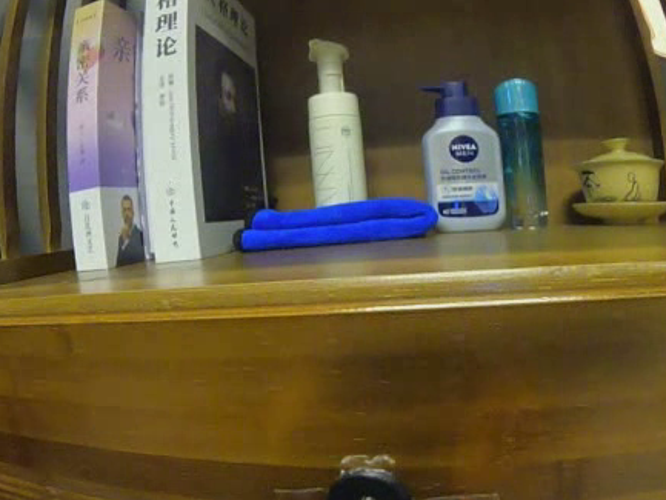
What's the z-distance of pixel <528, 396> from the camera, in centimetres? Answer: 14.5
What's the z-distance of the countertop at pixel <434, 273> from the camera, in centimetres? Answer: 16.1
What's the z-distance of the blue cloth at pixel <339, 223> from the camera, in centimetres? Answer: 35.3
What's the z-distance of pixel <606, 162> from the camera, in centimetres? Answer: 38.0
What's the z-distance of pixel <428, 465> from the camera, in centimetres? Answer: 15.2
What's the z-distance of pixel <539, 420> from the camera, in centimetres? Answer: 14.4
